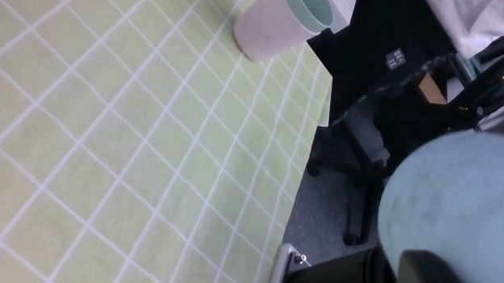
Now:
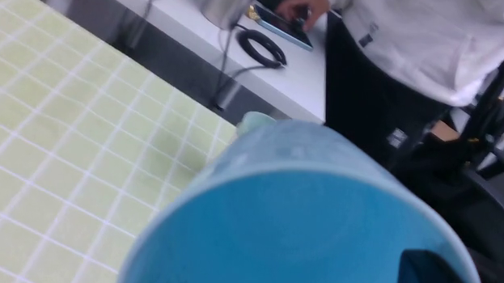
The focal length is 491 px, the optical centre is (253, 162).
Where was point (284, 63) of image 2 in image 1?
out of view
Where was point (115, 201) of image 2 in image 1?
[140, 2]
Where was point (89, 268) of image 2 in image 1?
[103, 53]
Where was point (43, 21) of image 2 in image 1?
out of view
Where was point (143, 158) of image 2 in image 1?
out of view
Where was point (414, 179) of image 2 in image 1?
[394, 129]
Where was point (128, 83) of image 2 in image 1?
out of view
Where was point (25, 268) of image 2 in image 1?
[41, 23]
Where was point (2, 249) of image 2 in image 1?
out of view
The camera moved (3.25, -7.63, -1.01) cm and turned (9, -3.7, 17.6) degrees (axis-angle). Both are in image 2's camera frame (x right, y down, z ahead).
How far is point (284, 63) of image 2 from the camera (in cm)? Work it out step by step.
Match in image 1: out of view, so can't triangulate
Estimated depth: about 91.2 cm
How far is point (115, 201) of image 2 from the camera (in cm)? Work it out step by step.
Match in image 1: (140, 2)
Lens distortion: small
Corrected for the turn = (140, 2) rotated by (-9, 3.7, -17.6) degrees = (146, 119)
Disparity in y = 119 - 201 = -82 px
Pixels from centre = 119 - 162 = -43 px
Depth = (focal length * move down - pixels from centre * move ahead) / disparity = (491 * (-7.63) - (-43) * (-1.01)) / (-82) = (-3746.33 - 43.43) / (-82) = -3789.76 / (-82) = 46.2 cm
